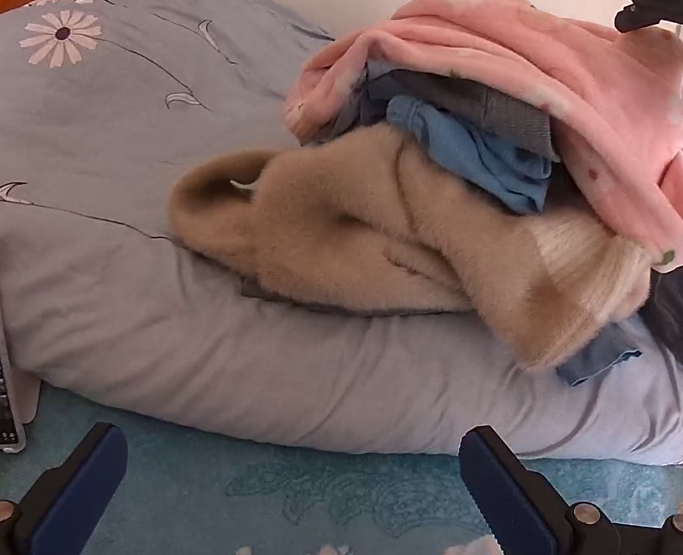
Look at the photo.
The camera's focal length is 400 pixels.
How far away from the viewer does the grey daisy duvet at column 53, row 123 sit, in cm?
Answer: 38.5 centimeters
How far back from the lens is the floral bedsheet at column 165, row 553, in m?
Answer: 0.191 meters
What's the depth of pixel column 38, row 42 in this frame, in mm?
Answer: 389 millimeters
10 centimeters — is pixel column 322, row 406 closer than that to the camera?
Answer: No
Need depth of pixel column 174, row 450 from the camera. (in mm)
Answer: 244 millimeters
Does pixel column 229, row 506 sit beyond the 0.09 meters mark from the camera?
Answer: Yes
